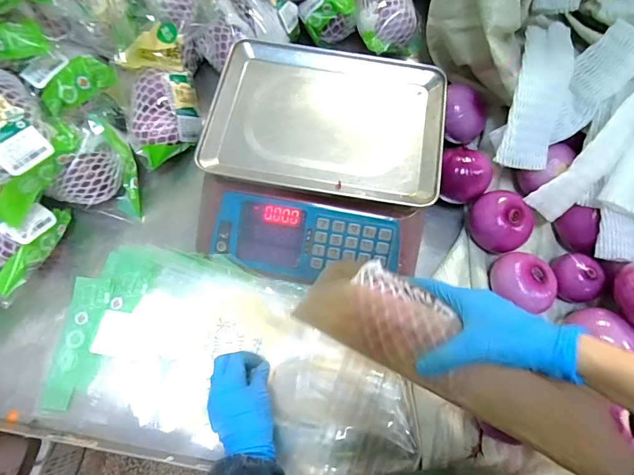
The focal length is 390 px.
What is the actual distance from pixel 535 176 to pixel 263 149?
41.2 cm

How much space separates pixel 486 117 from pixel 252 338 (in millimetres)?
518

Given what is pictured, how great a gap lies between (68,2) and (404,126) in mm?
496

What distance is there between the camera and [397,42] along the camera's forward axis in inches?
27.76

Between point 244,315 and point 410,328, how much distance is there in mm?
266

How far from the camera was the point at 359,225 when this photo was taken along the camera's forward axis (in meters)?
0.536

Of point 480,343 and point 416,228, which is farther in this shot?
point 416,228

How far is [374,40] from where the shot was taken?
2.220ft

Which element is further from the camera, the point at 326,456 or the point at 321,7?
the point at 321,7

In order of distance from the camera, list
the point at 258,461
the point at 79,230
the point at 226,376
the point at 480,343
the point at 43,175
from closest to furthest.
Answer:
the point at 480,343 < the point at 258,461 < the point at 226,376 < the point at 43,175 < the point at 79,230

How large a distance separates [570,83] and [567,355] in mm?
418

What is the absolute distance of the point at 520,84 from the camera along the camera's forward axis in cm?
54.5

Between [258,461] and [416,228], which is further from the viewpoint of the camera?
[416,228]

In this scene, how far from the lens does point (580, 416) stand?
1.162 feet

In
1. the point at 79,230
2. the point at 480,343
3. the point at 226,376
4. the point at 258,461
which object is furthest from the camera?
the point at 79,230

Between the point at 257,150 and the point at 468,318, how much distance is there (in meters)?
0.355

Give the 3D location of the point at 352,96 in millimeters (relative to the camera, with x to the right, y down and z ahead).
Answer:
(54, -217, 595)

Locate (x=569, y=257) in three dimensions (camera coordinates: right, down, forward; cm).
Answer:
(36.1, 2.8, 55.2)

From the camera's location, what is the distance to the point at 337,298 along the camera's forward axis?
41.1 cm

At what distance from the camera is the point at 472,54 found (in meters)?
0.579

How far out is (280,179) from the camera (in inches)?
20.97

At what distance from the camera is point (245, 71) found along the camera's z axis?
1.918ft

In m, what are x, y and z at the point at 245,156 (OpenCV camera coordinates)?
(-0.100, -0.114, 0.541)
